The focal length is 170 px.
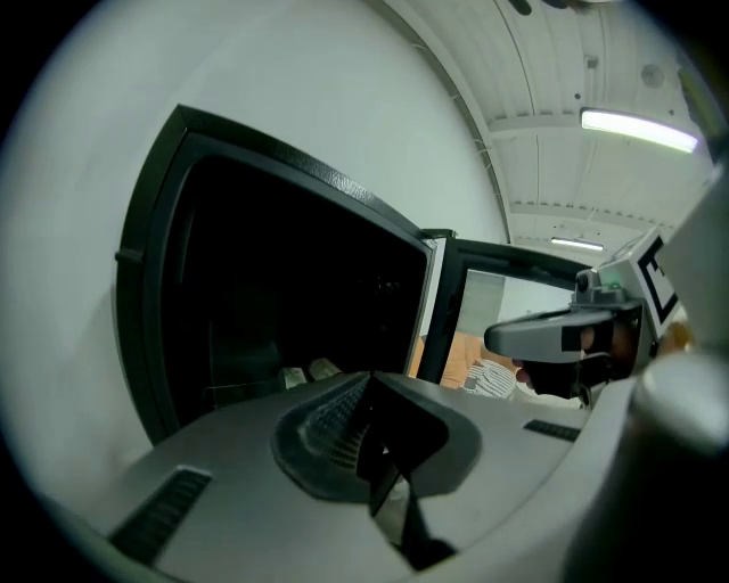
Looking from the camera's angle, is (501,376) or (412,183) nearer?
(412,183)

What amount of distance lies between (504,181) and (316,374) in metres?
3.16

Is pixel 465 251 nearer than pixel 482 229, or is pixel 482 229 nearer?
pixel 465 251

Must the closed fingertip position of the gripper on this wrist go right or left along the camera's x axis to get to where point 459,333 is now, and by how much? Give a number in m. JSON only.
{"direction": "right", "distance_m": 0.152}

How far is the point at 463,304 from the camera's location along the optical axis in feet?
0.90

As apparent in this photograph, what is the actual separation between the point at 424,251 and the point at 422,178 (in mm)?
785

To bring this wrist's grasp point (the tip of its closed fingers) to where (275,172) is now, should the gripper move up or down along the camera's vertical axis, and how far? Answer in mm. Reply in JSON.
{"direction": "up", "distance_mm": 146}

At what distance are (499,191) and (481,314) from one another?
316.6 centimetres

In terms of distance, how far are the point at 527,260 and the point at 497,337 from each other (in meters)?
0.19

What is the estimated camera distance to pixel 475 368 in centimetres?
119.5

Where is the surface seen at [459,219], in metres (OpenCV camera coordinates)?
(0.730, -0.567, 1.222)

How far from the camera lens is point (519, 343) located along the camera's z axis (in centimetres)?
10.4

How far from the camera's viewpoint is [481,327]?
261mm

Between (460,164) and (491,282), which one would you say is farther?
(460,164)

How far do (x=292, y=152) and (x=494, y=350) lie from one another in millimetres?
235

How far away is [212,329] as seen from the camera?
0.30 metres

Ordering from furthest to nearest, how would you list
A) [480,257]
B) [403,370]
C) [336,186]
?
[403,370], [480,257], [336,186]

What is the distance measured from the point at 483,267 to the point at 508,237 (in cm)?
468.8

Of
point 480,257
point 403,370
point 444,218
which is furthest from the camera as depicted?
point 444,218

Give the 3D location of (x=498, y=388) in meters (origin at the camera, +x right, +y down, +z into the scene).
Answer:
(0.964, 0.732, 0.991)

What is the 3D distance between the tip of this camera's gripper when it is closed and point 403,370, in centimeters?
23.6

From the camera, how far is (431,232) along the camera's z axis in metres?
0.28

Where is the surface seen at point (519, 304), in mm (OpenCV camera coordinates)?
(254, 24, 232)

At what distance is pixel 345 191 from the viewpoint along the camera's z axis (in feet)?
0.51

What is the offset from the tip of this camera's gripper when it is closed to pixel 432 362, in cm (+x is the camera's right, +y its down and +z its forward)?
(10.0, 6.9, 15.8)

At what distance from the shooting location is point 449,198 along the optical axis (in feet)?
3.47

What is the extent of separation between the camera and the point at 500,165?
1.77m
